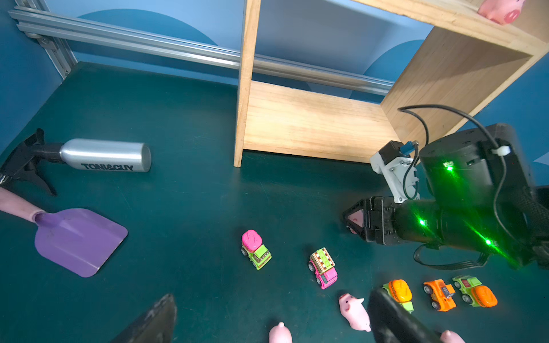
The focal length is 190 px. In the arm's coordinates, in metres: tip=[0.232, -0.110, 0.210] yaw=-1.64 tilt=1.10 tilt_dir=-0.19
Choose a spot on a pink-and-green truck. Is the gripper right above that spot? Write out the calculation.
Pink-and-green truck: pixel (255, 249)
Spot straight below the gripper: (233, 325)
Error right in the image ≈ 0.021 m
Error up in the image ≈ 0.084 m
Image right, in the arm's axes = (cos(yaw), sin(yaw)) = (cos(-1.64), sin(-1.64)) = (-0.069, -0.998)
Image up, in the arm's axes = (-sin(yaw), cos(yaw)) = (0.998, -0.069)
Move = error right × image right + error up × image up = 0.021 × (-0.069, -0.998) + 0.084 × (0.998, -0.069) = (0.082, -0.027) m
Goal = tip + move = (0.232, -0.110) + (0.082, -0.027) = (0.314, -0.137) m
Distance to move = √(0.082² + (-0.027)²) = 0.086 m
Lined up (within 0.02 m)? 0.086 ≥ 0.02, so no
